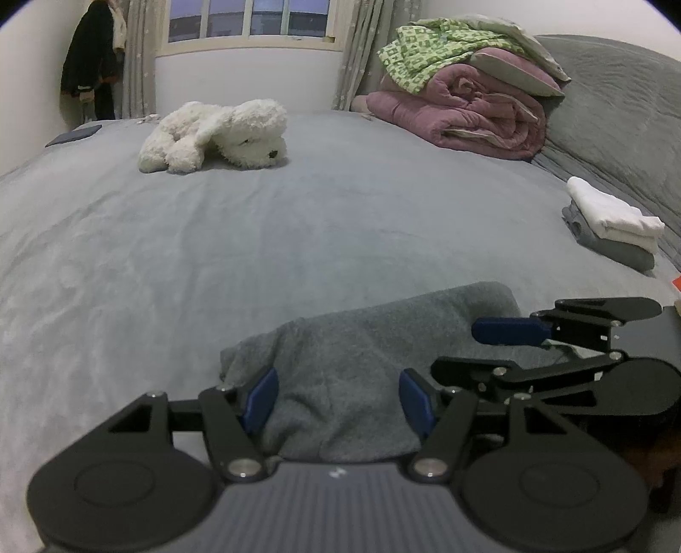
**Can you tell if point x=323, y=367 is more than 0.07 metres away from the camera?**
yes

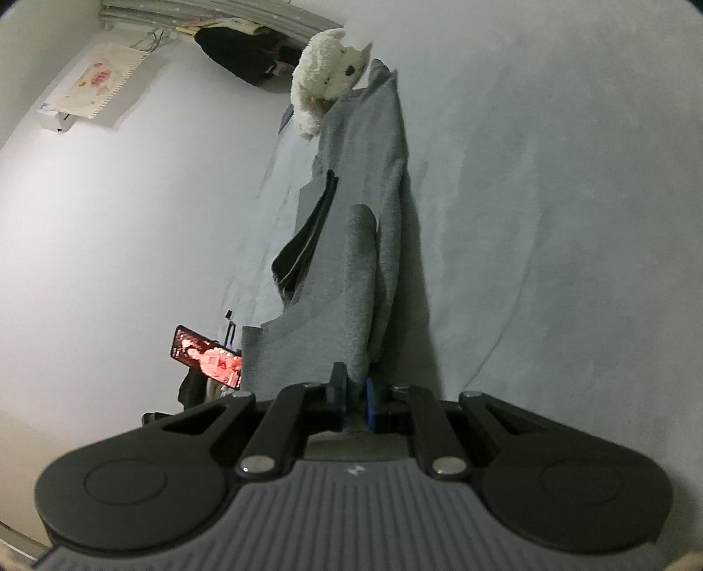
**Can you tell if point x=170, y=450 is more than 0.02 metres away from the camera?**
yes

